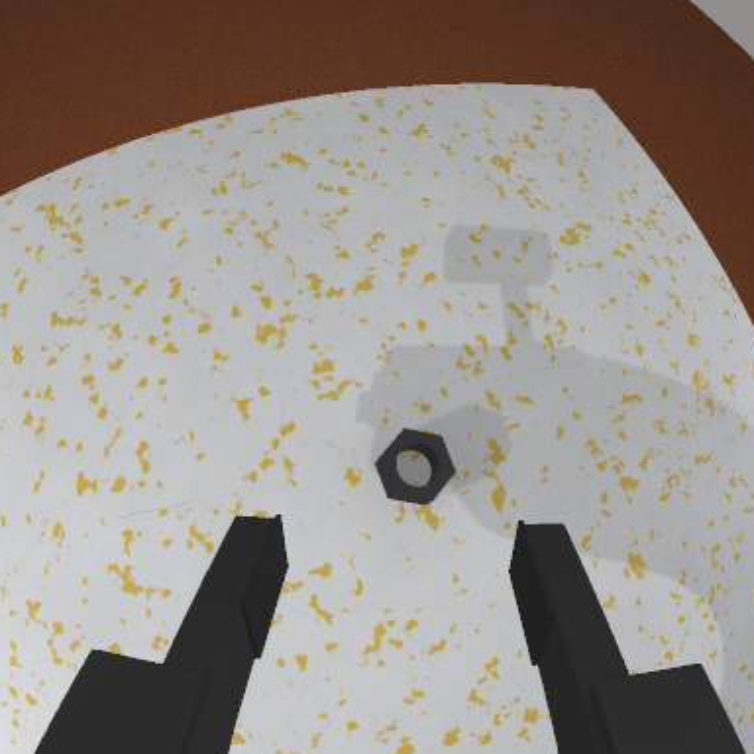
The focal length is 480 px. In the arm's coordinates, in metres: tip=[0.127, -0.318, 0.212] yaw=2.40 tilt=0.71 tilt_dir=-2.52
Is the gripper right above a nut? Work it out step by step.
Nut: at (429, 452)
Going straight down, the gripper lands at: (352, 549)
Offset right in the image ≈ 0.034 m
Offset up in the image ≈ 0.047 m
Image right, in the arm's axes = (cos(yaw), sin(yaw)) = (cos(2.40), sin(2.40)) = (-0.737, 0.675)
Image up, in the arm's axes = (-sin(yaw), cos(yaw)) = (-0.675, -0.737)
Move = offset right * image right + offset up * image up = 0.034 * (-0.737, 0.675) + 0.047 * (-0.675, -0.737) = (-0.057, -0.012) m
Goal = tip + move = (0.127, -0.318) + (-0.057, -0.012) = (0.070, -0.330) m
Length of the move = sqrt((-0.057)^2 + (-0.012)^2) = 0.058 m
Lined up (within 0.02 m)? 0.058 >= 0.02, so no
